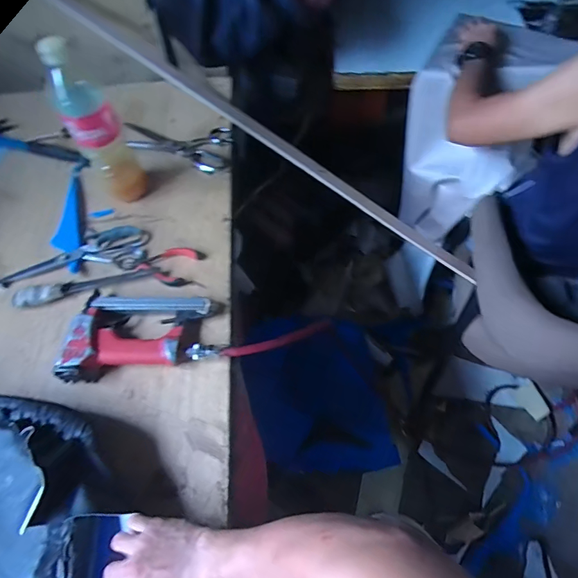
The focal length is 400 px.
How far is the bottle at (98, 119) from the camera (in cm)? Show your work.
Opposite edges: (36, 43), (144, 196)
Actual span: about 30.9 cm
Apparent span = sqrt((144 - 36)^2 + (196 - 43)^2) = 187 px
Distance = focal length * actual span / apparent span = 400 * 30.9 / 187 = 66.1 cm
